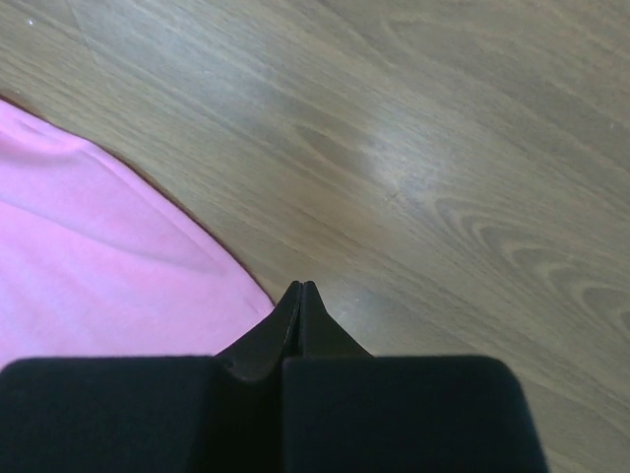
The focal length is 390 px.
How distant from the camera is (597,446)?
0.760ft

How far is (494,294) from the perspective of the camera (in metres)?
0.212

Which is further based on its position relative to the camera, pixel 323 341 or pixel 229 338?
pixel 229 338

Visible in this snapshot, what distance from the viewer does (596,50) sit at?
0.183 m

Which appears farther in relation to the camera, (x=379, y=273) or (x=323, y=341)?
(x=379, y=273)

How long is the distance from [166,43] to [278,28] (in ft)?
0.181

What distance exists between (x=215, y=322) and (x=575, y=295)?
200 millimetres

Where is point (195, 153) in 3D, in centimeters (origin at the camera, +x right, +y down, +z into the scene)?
(-6.3, -4.4, 20.0)

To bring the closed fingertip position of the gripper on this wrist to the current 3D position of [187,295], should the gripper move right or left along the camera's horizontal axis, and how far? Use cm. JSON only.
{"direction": "left", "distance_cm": 6.7}

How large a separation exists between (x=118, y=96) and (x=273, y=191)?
0.300ft

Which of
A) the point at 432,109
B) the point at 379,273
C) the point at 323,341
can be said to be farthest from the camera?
the point at 379,273

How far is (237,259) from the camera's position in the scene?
21.2 centimetres

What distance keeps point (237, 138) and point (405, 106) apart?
0.085 meters

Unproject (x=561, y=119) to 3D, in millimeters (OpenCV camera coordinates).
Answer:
(121, -59, 190)

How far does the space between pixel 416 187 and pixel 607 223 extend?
0.336 feet

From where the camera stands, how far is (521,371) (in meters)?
0.222

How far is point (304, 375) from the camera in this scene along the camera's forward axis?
34 mm

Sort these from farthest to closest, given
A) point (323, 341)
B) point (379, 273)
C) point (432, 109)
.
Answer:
point (379, 273), point (432, 109), point (323, 341)

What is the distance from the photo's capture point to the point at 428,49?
185 mm

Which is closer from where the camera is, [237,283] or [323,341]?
[323,341]

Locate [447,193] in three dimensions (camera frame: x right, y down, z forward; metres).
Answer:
(0.067, -0.024, 0.200)

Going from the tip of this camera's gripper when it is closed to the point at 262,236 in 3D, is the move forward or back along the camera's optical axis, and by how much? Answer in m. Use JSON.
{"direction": "forward", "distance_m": 0.060}

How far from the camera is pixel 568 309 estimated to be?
213 mm

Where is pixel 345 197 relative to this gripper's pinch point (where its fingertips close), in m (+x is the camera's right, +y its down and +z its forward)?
(0.020, -0.041, 0.053)

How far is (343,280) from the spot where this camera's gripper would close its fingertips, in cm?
6.7

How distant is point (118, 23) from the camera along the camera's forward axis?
0.614ft

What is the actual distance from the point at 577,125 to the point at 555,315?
0.333 feet
